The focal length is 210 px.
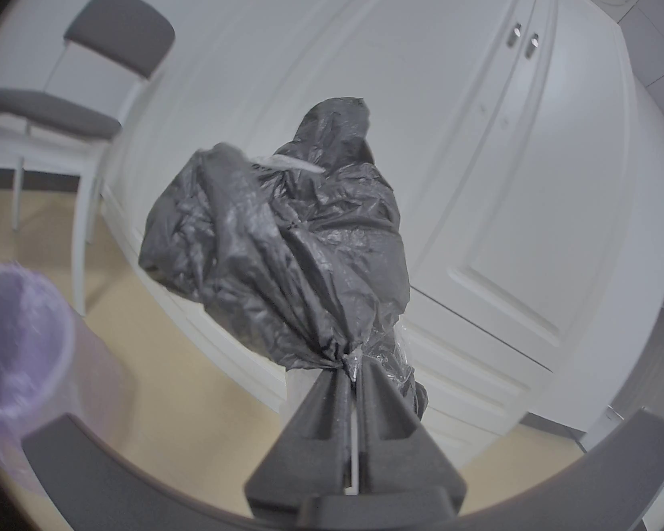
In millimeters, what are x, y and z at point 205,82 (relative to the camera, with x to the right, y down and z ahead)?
(-356, -479, 388)

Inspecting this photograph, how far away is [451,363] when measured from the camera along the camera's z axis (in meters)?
0.317

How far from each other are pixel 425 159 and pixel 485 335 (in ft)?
1.045

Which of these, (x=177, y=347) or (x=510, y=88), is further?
(x=177, y=347)

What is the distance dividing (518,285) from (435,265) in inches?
6.26

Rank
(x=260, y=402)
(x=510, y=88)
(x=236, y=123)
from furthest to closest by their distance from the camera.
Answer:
(x=260, y=402), (x=236, y=123), (x=510, y=88)

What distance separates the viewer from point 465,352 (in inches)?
12.13

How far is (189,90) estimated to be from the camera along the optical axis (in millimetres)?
405

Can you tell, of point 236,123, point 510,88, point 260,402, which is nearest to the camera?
point 510,88

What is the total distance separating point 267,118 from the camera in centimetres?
35.4

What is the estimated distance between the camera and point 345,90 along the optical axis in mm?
307

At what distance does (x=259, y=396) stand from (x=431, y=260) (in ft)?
1.643

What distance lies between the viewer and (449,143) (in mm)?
276

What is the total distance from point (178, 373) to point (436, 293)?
59.2 cm

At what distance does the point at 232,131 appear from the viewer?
378mm

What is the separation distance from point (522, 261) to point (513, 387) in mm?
253

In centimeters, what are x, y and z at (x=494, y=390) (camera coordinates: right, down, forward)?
(30.6, 24.8, 29.7)

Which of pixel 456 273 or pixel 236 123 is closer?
pixel 456 273

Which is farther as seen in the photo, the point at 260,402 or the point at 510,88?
the point at 260,402

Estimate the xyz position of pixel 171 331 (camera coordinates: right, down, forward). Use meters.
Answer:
(-0.452, 0.191, 0.496)

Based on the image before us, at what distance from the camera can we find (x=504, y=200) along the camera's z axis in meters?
0.264

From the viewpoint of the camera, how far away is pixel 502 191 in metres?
0.263

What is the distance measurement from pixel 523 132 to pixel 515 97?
0.252 ft
